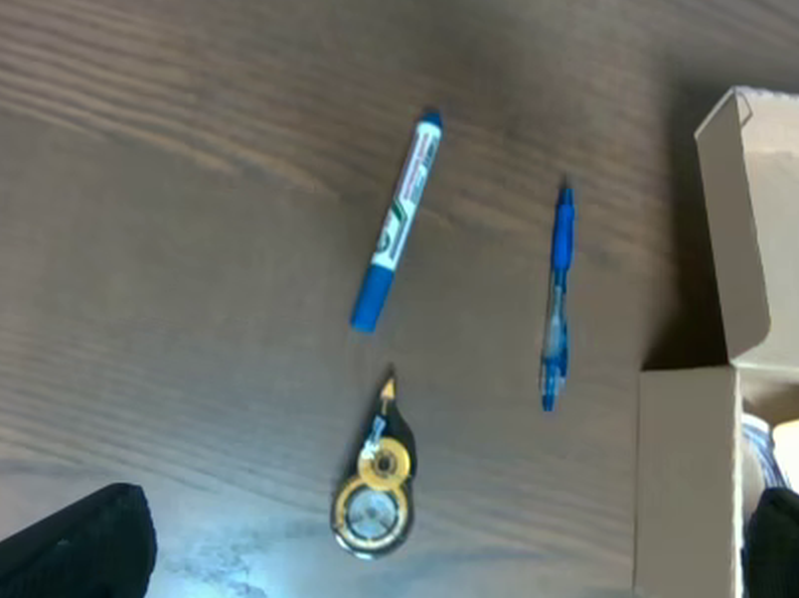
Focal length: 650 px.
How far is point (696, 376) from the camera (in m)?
0.340
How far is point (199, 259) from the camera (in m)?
0.372
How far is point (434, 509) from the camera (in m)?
0.375
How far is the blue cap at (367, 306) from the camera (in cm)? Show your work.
Real size ≈ 3.9 cm
Edge pixels: (359, 331), (382, 267)
Apparent size = √((382 − 359)² + (331 − 267)²) = 68 px
Depth = focal length × real size ÷ apparent size = 650 × 3.9 ÷ 68 = 37.3 cm
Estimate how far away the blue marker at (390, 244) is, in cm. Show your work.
Real size ≈ 14.4 cm
Edge pixels: (361, 331), (436, 111)
Apparent size = √((436 − 361)² + (331 − 111)²) = 232 px
Depth = focal length × real size ÷ apparent size = 650 × 14.4 ÷ 232 = 40.3 cm
